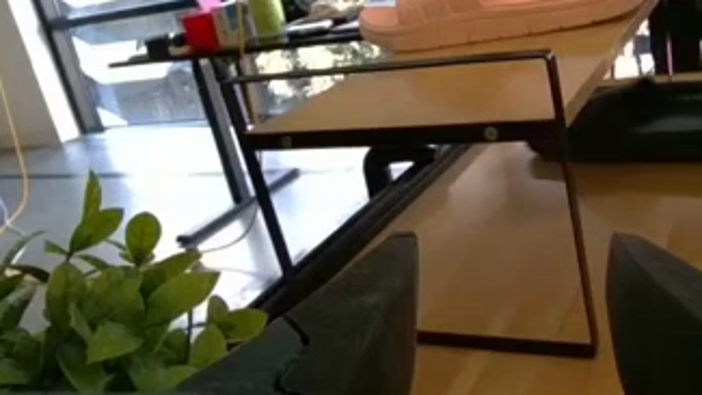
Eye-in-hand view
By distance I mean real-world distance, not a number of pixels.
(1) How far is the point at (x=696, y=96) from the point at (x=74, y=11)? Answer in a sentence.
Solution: As the crow flies, the point at (x=696, y=96) to the point at (x=74, y=11) is 161 inches.
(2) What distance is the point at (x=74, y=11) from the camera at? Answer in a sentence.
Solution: From where the picture was taken, the point at (x=74, y=11) is about 164 inches away.
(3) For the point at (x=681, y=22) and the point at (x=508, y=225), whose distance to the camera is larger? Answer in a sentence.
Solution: Between the point at (x=681, y=22) and the point at (x=508, y=225), the object deeper in the scene is the point at (x=681, y=22).
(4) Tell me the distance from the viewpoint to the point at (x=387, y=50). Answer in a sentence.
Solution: Relative to the camera, the point at (x=387, y=50) sits at a depth of 24 inches.
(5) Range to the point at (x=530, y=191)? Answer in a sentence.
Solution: From where the picture was taken, the point at (x=530, y=191) is about 25 inches away.
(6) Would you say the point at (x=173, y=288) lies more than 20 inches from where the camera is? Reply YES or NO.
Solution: NO.
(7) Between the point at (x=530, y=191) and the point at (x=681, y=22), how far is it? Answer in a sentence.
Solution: The straight-line distance between the point at (x=681, y=22) and the point at (x=530, y=191) is 21 inches.
